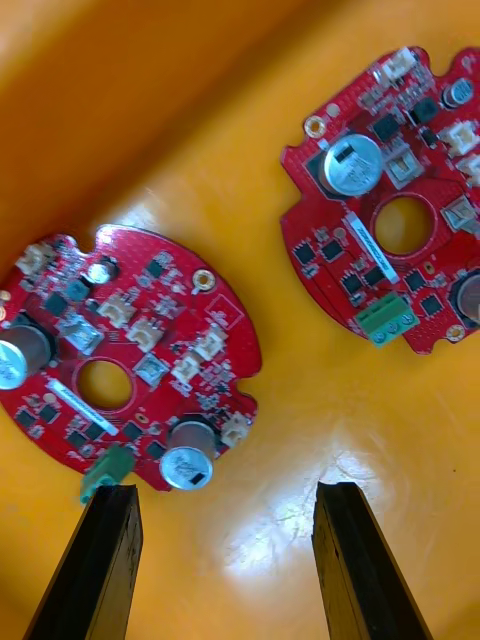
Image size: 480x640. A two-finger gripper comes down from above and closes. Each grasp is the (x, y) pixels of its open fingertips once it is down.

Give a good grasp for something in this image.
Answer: [[107, 352], [160, 288]]

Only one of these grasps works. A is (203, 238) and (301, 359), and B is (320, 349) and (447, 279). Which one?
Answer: B

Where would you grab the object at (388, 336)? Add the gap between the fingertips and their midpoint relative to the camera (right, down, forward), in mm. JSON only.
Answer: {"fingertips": [[358, 279], [405, 352]], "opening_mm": 31, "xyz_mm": [52, 2, 133]}

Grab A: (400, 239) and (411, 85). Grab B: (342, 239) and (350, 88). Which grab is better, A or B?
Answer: B

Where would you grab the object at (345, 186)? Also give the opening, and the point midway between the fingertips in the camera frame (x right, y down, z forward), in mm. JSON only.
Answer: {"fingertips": [[325, 105], [362, 227]], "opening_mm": 38, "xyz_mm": [35, -44, 121]}

